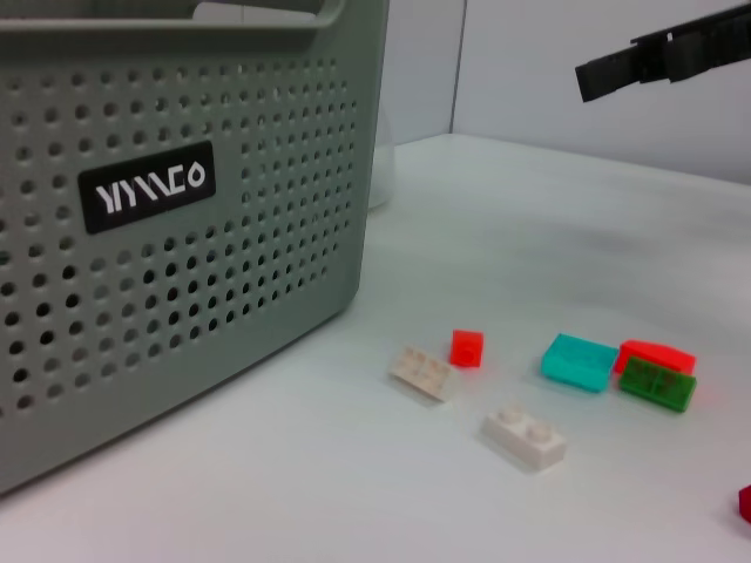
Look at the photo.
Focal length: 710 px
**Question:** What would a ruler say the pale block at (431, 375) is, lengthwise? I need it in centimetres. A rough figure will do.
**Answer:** 3 cm

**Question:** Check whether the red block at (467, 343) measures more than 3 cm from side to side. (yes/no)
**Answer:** no

